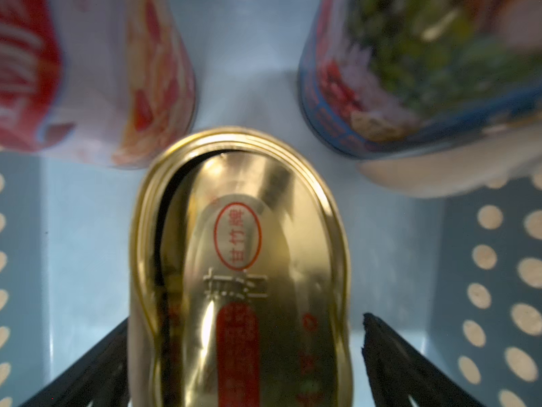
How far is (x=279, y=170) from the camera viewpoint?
0.229ft

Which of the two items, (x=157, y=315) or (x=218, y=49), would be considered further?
(x=218, y=49)

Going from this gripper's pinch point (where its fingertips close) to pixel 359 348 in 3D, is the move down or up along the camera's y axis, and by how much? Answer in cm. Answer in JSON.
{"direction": "down", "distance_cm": 2.0}

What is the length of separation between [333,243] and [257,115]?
0.218 feet

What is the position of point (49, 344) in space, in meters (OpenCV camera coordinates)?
(-0.112, 0.066, 0.107)

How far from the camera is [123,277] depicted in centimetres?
10.8

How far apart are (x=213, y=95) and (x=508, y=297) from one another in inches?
5.42

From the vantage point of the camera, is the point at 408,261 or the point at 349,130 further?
the point at 408,261

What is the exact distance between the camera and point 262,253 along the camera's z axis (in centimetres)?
7.1

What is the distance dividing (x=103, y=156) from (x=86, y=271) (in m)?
0.071

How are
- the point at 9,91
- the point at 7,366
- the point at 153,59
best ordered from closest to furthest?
the point at 9,91 → the point at 153,59 → the point at 7,366

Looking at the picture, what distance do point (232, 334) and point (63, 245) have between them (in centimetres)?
9.7

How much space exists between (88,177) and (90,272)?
0.043 meters

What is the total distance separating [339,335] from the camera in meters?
0.074

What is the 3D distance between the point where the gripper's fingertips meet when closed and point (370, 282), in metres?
0.063

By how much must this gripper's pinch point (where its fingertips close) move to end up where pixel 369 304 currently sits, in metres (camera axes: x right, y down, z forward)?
(0.057, -0.002, 0.026)

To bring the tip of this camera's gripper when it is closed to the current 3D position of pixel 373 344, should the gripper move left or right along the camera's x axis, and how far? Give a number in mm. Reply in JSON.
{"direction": "right", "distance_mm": 47}

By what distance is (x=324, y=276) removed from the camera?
73 mm

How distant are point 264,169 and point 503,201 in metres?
0.092

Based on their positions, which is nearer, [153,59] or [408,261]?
[153,59]

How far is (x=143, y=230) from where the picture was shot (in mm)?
65

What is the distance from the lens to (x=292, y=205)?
2.78 inches

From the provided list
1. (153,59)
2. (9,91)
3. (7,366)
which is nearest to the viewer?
(9,91)

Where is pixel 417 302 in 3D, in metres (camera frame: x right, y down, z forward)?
(0.074, 0.047, 0.123)

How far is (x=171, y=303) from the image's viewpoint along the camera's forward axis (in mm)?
70

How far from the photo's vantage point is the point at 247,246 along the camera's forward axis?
71 mm

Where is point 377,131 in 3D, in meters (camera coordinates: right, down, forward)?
(0.031, -0.020, 0.071)
